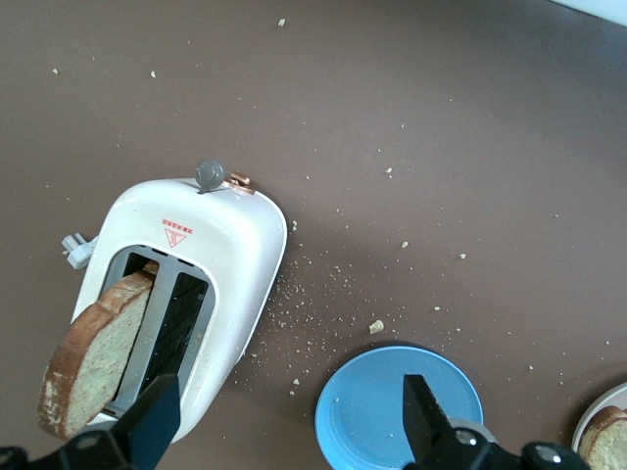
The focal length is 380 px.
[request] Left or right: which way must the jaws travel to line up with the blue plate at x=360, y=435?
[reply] right
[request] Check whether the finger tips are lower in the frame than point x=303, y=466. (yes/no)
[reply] No
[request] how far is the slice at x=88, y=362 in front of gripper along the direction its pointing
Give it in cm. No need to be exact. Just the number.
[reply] 8
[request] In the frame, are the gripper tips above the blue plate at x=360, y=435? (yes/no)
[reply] Yes
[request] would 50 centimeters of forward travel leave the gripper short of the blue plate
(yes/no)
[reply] No
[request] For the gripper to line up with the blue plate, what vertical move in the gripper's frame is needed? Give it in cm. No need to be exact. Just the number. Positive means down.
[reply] 21
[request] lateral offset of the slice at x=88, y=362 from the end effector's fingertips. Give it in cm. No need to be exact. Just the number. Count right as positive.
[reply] -14
